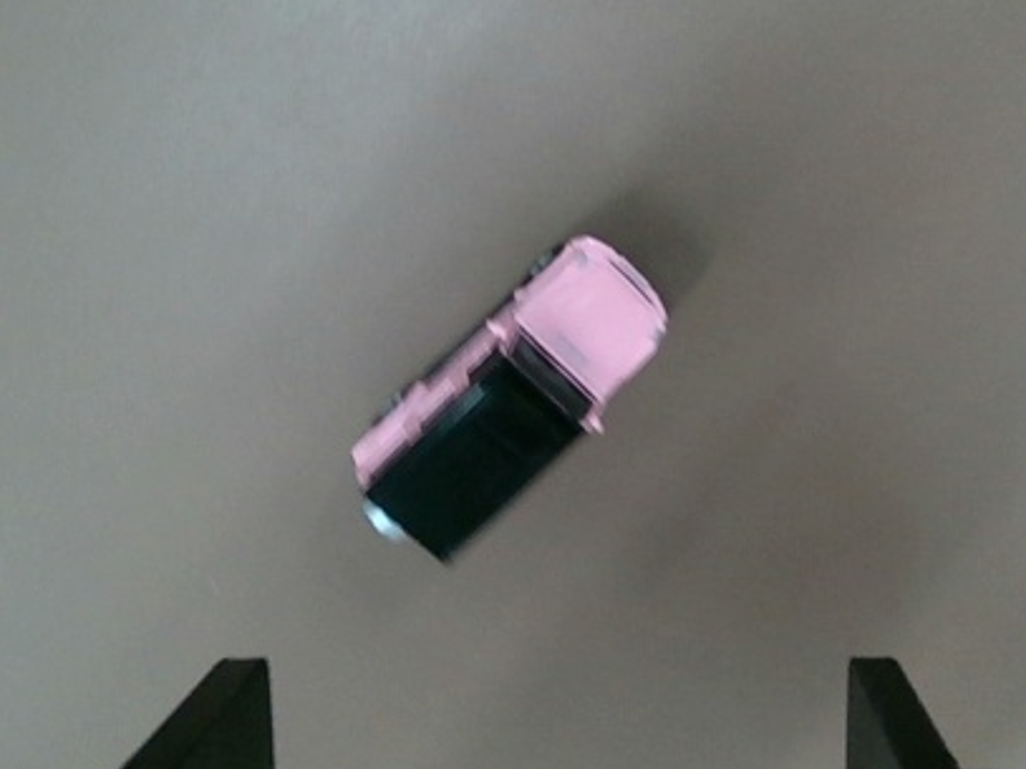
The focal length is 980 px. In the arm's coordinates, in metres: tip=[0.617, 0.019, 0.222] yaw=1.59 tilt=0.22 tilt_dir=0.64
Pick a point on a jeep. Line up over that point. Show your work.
Jeep: at (518, 399)
Spot straight below the gripper: (522, 341)
Offset right in the image ≈ -0.003 m
Offset up in the image ≈ -0.017 m
Image right, in the arm's axes = (cos(yaw), sin(yaw)) = (cos(1.59), sin(1.59)) = (-0.019, 1.000)
Image up, in the arm's axes = (-sin(yaw), cos(yaw)) = (-1.000, -0.019)
Move = offset right × image right + offset up × image up = -0.003 × (-0.019, 1.000) + (-0.017) × (-1.000, -0.019) = (0.017, -0.003) m
Goal = tip + move = (0.617, 0.019) + (0.017, -0.003) = (0.634, 0.016) m
Distance to move = √(0.017² + (-0.003)²) = 0.017 m
Lined up to begin with (within 0.02 m)? 0.017 < 0.02, so yes
